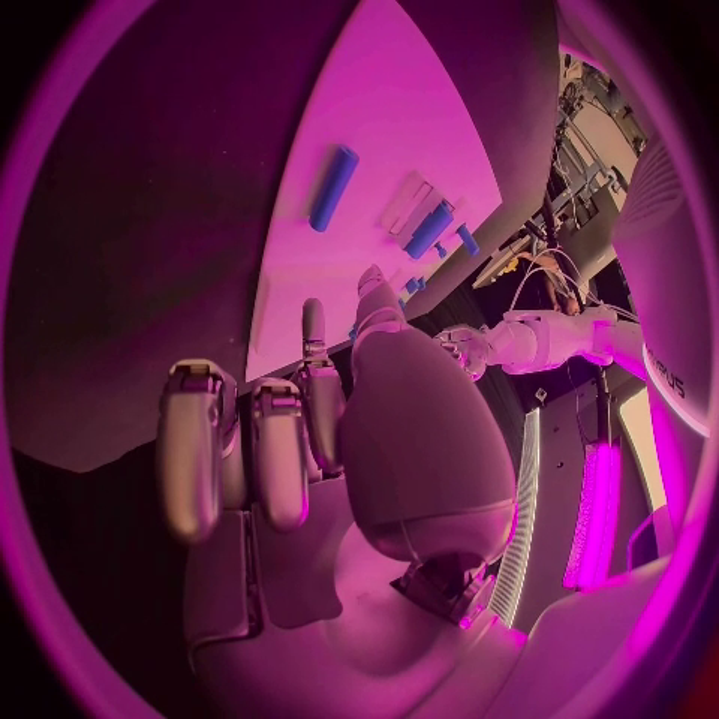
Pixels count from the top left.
When pixel (243, 370) and the bar at (334, 186) are compared by camera distance, the farther is pixel (243, 370).
From the lens, pixel (388, 264) is about 26.6 centimetres away.
The distance between the lens and pixel (273, 313) is 21.0 centimetres.
The estimated depth of pixel (238, 246) from the camera is 12.3 centimetres.
From the lens, pixel (435, 189) is about 15.6 centimetres away.
The range from the camera to pixel (361, 144) is 10.4 centimetres.
The camera depth at pixel (297, 286) is 19.9 centimetres.
